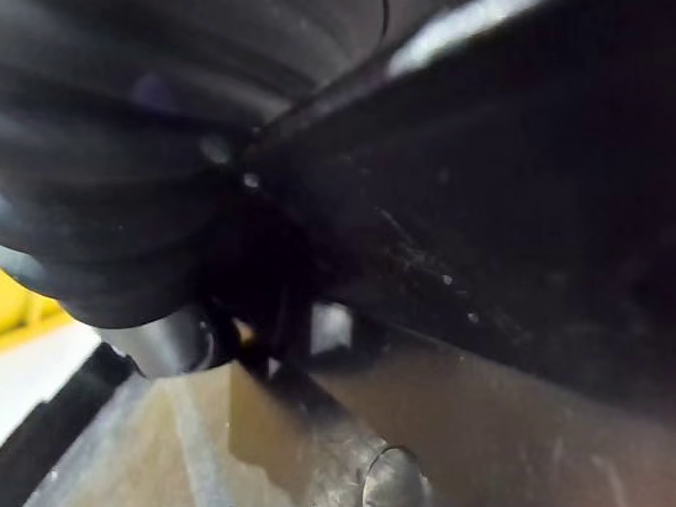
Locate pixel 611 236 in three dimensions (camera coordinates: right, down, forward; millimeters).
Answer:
(37, -2, 50)

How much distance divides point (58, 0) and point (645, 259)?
75 millimetres

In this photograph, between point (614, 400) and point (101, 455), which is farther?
point (101, 455)

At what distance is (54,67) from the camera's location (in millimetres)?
43

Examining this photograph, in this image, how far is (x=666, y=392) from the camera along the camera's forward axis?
0.053m

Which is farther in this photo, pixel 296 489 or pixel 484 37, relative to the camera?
pixel 296 489

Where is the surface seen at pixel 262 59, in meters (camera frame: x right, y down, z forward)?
(-0.015, -0.038, 0.075)

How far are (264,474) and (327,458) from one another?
0.054 ft

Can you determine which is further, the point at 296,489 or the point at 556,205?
the point at 296,489

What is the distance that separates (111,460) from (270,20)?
0.409 feet

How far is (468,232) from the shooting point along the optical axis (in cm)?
6.3

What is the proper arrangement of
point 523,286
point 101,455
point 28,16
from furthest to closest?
point 101,455 > point 523,286 > point 28,16

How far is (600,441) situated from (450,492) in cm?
2.5

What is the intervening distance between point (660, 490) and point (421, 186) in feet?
0.182

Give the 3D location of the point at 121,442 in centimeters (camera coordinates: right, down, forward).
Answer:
(-6.6, 5.7, 11.0)

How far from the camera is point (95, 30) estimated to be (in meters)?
0.042

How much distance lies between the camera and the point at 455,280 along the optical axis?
0.227 feet

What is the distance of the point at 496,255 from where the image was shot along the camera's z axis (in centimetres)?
6.1

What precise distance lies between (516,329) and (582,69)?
40 mm

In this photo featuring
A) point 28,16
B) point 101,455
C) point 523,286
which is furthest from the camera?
point 101,455

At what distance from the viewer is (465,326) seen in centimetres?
7.1

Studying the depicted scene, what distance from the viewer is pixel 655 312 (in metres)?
0.051

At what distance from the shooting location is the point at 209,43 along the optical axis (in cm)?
5.4
